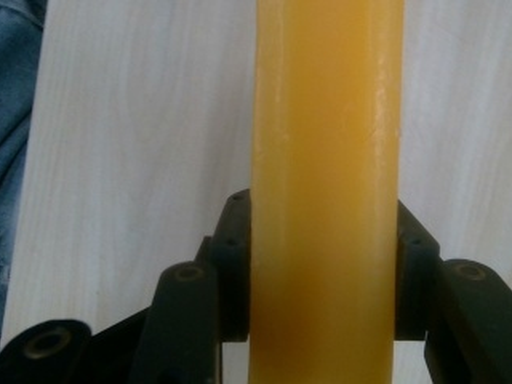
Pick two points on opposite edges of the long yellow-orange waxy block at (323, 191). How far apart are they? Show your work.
True size: about 2.9 cm
Endpoints: (251, 189), (395, 194)
Apparent size = sqrt((395 - 251)^2 + (194 - 189)^2) = 144 px
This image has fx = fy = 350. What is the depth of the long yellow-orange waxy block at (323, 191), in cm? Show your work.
Distance = focal length * true size / apparent size = 350 * 2.9 / 144 = 7.0 cm
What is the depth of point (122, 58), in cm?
17.7
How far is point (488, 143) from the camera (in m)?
0.168
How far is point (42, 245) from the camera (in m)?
0.190
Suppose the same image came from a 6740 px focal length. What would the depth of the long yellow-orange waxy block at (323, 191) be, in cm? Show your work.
Distance = focal length * true size / apparent size = 6740 * 2.9 / 144 = 135.7 cm
